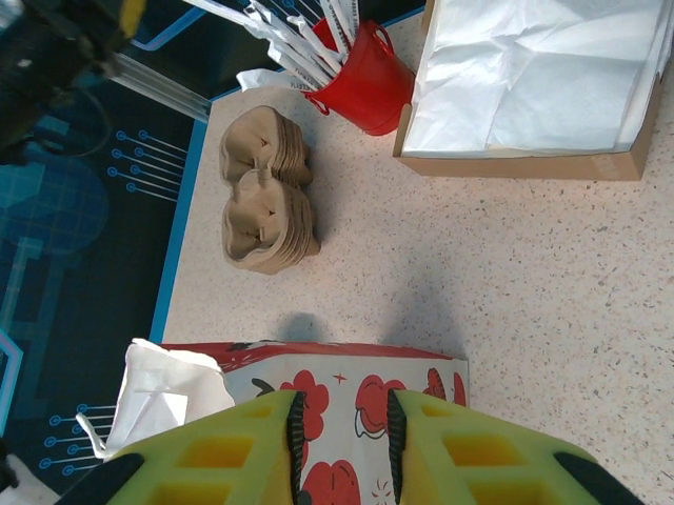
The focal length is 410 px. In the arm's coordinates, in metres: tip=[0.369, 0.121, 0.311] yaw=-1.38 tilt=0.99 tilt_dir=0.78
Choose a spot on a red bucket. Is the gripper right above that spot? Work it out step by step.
Red bucket: at (373, 86)
Where the gripper would land: (601, 393)
Error right in the picture ≈ -0.145 m
Error up in the picture ≈ 0.314 m
Picture right, in the arm's axes = (cos(yaw), sin(yaw)) = (cos(-1.38), sin(-1.38)) = (0.190, -0.982)
Picture up, in the arm's axes = (-sin(yaw), cos(yaw)) = (0.982, 0.190)
Move = error right * picture right + error up * picture up = -0.145 * (0.190, -0.982) + 0.314 * (0.982, 0.190) = (0.281, 0.202) m
Target = tip + move = (0.369, 0.121) + (0.281, 0.202) = (0.650, 0.323) m
Distance to move = sqrt(0.281^2 + 0.202^2) = 0.346 m
Lined up (within 0.02 m)? 0.346 >= 0.02, so no
